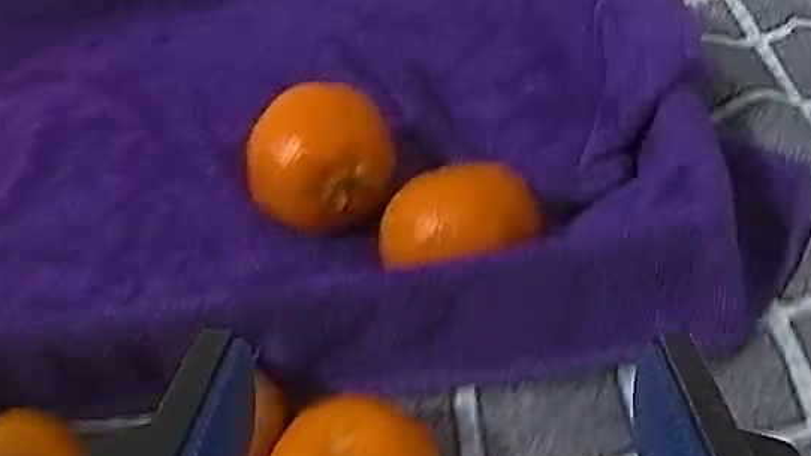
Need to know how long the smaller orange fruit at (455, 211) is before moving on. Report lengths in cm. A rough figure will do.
4 cm.

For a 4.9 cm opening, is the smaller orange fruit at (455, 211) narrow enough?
Yes.

